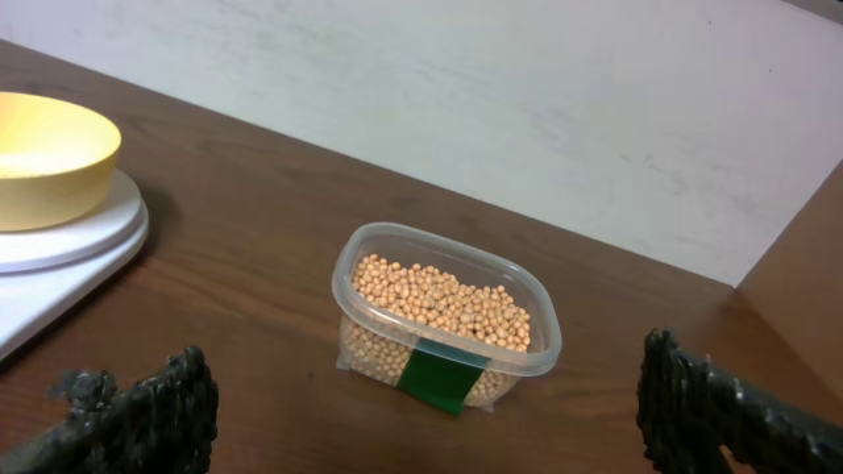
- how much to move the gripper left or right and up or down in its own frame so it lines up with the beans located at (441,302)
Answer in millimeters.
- You'd move 16 mm right and 98 mm down.
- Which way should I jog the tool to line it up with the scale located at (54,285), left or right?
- Hmm, left.
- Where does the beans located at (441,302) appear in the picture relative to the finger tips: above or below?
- The beans located at (441,302) appears above the finger tips in the picture.
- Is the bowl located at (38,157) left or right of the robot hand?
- The answer is left.
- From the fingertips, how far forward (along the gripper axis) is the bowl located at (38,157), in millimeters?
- It's 232 mm.
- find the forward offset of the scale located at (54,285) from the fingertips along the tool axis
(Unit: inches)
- About 5.8 in.
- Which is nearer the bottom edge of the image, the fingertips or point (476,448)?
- Point (476,448) is closer to the bottom edge than the fingertips.
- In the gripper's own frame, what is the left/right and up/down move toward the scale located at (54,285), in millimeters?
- Go 221 mm left and 63 mm down.
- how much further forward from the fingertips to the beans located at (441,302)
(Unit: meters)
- The beans located at (441,302) is 0.183 m ahead.
